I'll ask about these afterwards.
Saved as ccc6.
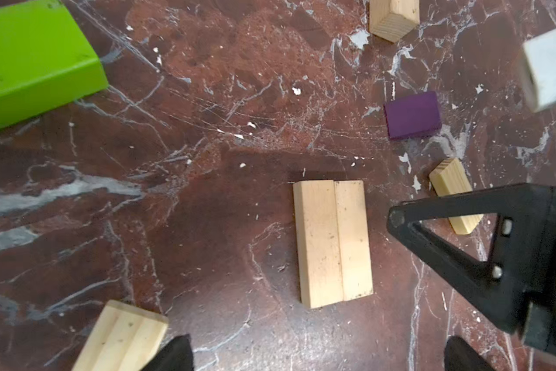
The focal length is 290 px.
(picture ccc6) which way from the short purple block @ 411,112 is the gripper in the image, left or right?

left

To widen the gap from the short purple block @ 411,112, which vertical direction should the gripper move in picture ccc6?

down

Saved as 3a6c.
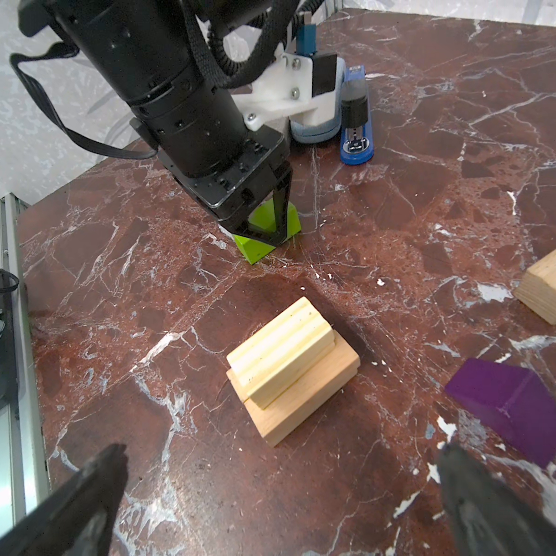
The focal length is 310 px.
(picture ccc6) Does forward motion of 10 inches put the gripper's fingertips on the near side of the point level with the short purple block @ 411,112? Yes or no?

No.

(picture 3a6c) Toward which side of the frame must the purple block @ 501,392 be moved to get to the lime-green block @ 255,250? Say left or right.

left

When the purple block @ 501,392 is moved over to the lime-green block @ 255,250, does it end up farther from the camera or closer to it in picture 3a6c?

farther

